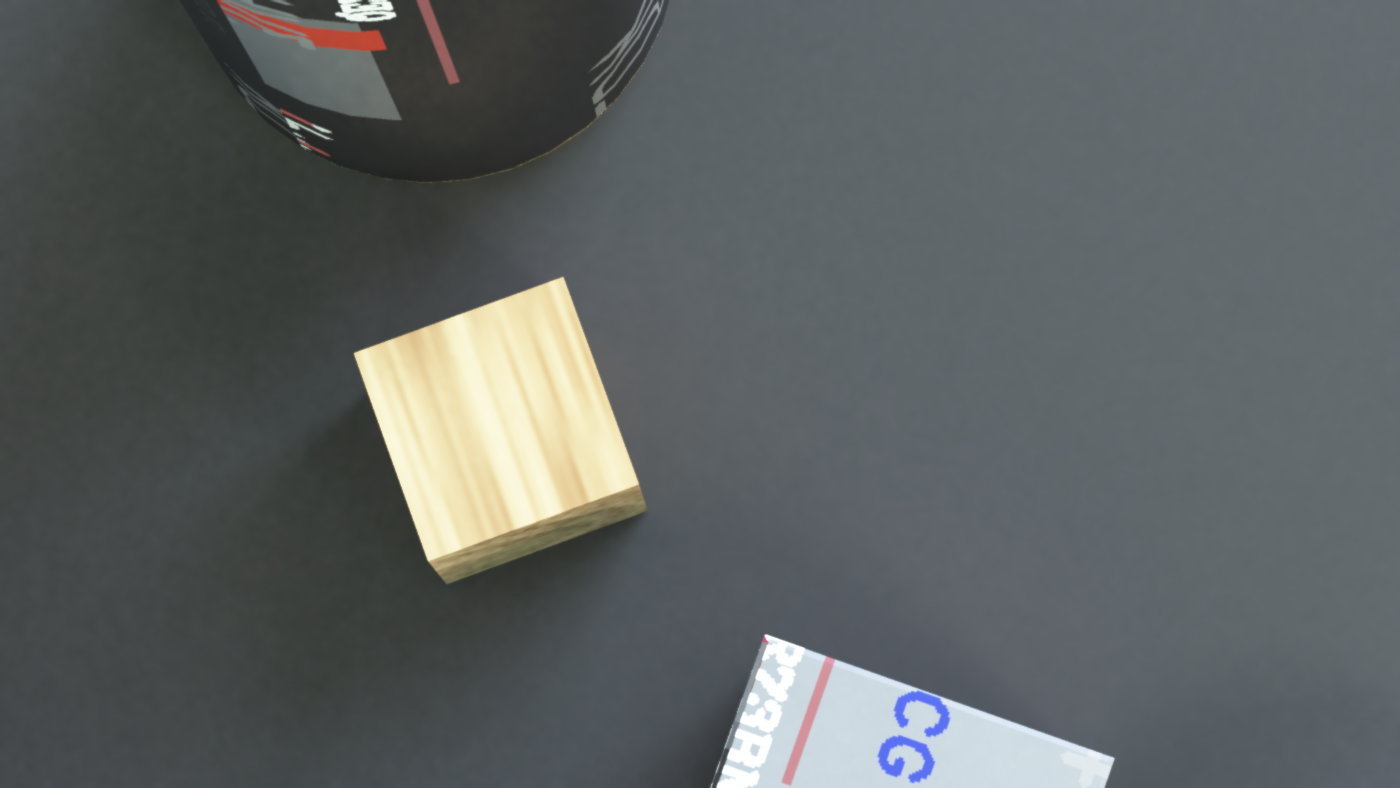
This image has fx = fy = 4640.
how far between point (412, 115) and the cube at (500, 431)
Give it in cm. Digits only.
=> 4.3
I want to know how far the cube at (500, 431) is from the camera. Give it in cm. Digits only.
=> 58.9
Find the distance between point (474, 445) and the camera. Give it in cm. Digits only.
=> 58.9
In this picture, how far from the camera is point (1199, 209)? Give it in cm. Digits only.
=> 62.0
Tell me how far into the scene point (1369, 585) sits, measured from the camera. Give it in cm. Digits only.
=> 61.2
